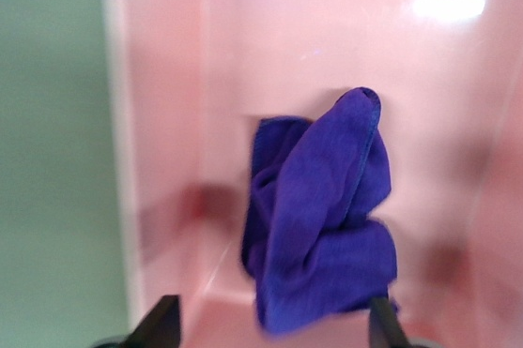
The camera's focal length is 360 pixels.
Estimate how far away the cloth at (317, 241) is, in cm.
26.4
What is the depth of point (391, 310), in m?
0.14
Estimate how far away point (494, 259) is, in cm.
25.8
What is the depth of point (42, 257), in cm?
32.4
